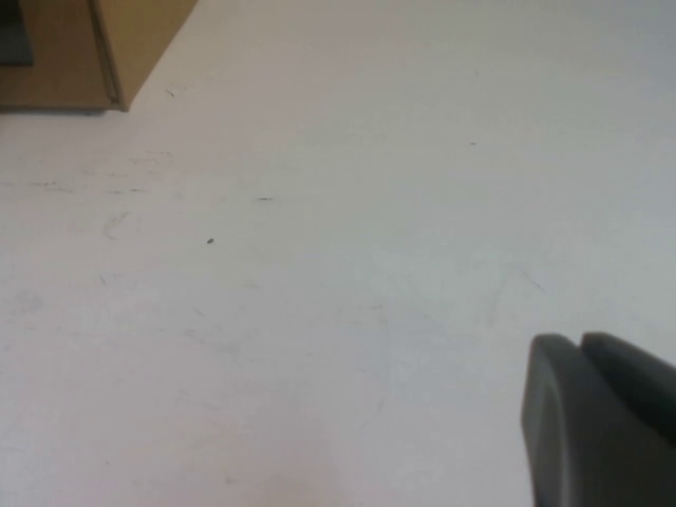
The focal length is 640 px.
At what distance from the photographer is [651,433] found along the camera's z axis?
0.265 feet

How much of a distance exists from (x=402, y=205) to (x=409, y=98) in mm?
139

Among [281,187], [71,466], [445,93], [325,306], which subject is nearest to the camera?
[71,466]

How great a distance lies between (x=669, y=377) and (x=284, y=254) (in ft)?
0.876

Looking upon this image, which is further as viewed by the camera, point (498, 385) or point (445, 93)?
point (445, 93)

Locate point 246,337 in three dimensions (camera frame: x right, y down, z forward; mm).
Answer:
(-40, 37, 305)

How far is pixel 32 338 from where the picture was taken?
0.305 meters

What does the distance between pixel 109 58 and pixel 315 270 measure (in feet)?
0.744

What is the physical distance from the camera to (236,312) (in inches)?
12.48

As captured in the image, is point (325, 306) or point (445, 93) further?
point (445, 93)

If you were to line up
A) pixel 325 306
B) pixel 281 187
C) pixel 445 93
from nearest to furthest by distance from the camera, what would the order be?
1. pixel 325 306
2. pixel 281 187
3. pixel 445 93

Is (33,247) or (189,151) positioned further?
(189,151)

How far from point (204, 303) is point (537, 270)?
175 millimetres

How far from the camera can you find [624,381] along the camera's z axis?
0.309ft

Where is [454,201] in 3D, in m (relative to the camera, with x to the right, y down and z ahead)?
(0.076, -0.036, 0.388)

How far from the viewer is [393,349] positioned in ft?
0.980

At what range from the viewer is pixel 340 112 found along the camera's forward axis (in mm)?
473

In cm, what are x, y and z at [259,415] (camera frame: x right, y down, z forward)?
(-3.0, 6.6, 27.1)

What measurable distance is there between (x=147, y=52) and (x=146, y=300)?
26.7 cm

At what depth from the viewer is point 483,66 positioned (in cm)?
53.2

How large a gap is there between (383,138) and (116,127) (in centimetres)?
19.0

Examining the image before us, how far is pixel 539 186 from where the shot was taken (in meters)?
0.399

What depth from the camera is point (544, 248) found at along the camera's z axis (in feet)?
1.160
